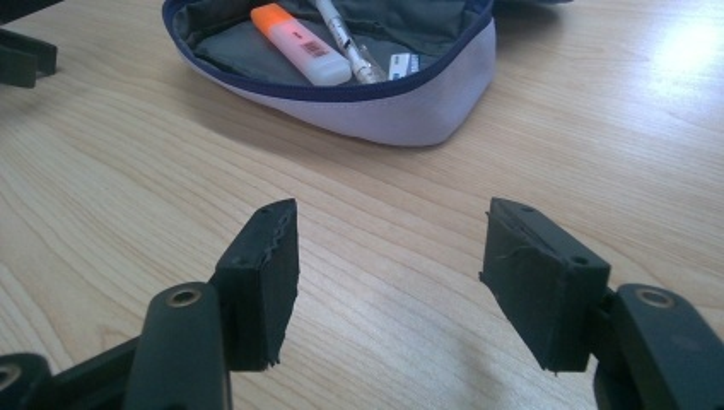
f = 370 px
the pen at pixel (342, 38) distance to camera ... 24 centimetres.
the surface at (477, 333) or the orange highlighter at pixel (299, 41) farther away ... The orange highlighter at pixel (299, 41).
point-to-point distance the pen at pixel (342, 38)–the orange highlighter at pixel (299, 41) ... 3 centimetres.
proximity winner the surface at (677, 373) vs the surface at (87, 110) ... The surface at (677, 373).
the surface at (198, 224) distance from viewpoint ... 18 centimetres.
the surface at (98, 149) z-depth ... 23 centimetres.
